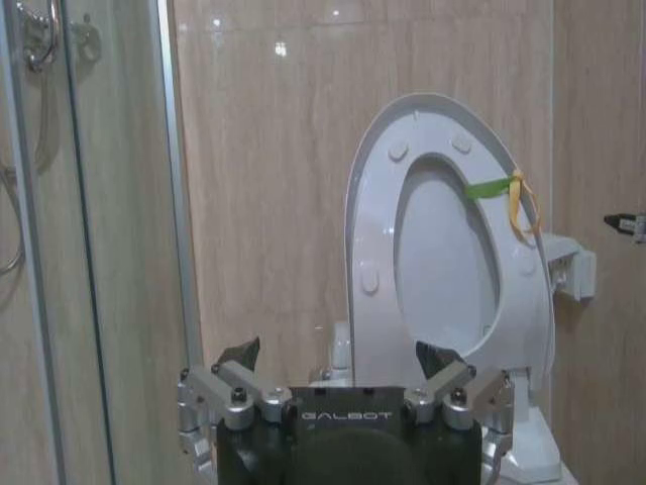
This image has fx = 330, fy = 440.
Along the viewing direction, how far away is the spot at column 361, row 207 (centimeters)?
63.0cm
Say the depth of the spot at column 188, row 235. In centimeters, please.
92.0cm
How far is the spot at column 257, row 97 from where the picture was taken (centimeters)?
92.7cm
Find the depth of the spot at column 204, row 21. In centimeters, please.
91.8cm
